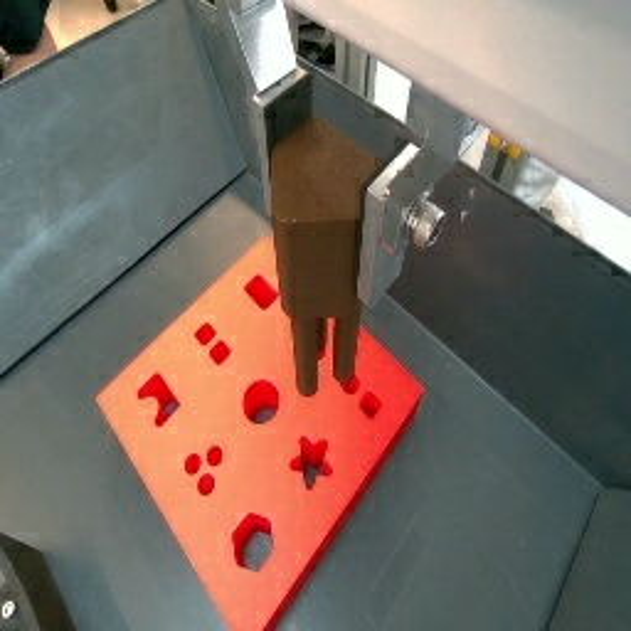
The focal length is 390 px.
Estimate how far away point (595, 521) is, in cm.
35.1
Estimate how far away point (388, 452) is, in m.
0.37
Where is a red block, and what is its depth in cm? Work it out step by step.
Pixel: (210, 417)
Opposite edges: (157, 338), (341, 523)
Size in the image = √((341 - 157)² + (523 - 338)²) = 261 px
Physical size ≈ 23.2 cm
Distance from the camera = focal length × physical size / size in the image = 390 × 23.2 / 261 = 34.7 cm
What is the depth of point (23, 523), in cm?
37.2
